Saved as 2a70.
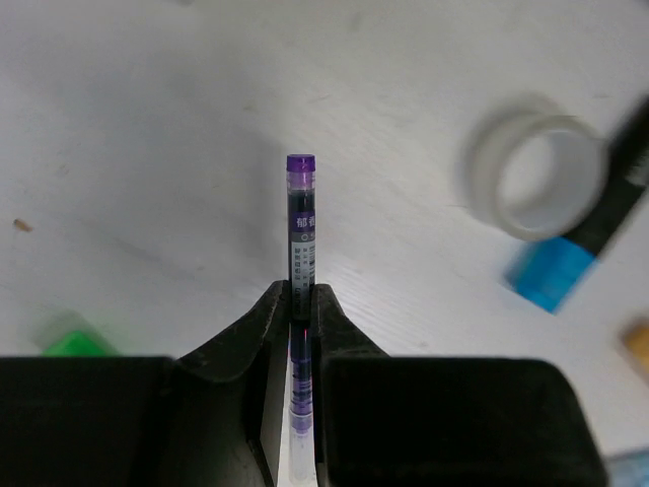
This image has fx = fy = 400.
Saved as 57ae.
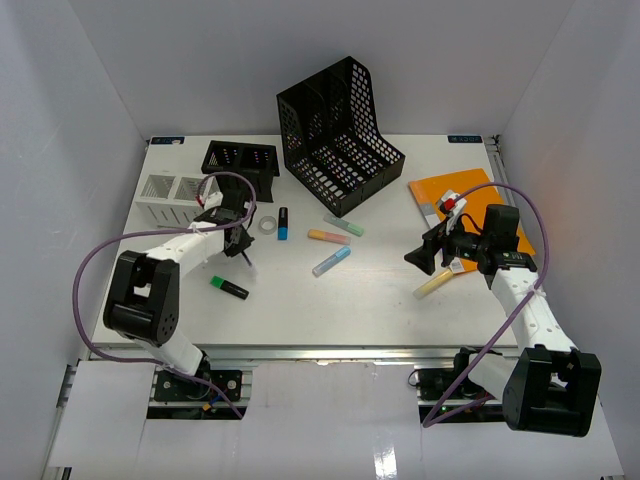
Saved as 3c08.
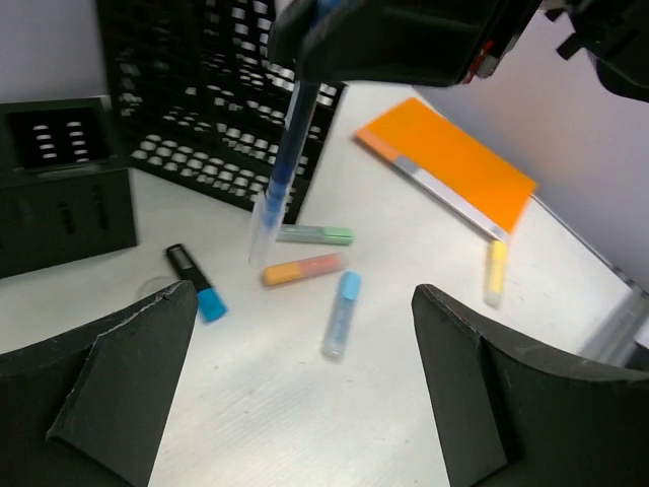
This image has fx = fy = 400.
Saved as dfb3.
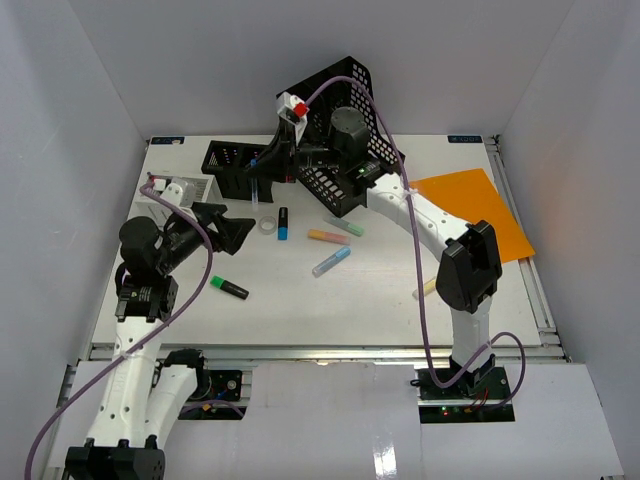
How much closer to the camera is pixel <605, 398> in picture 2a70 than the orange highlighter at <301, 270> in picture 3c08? 0.266 metres.
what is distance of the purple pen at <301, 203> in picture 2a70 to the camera 0.126 metres.
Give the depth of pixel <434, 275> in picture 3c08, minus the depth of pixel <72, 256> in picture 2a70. 0.410 metres.
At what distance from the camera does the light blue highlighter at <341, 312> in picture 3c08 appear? 0.482 metres.
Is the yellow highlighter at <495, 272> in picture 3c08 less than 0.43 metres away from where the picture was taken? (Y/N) N.
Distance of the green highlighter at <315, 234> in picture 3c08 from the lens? 0.541 metres.
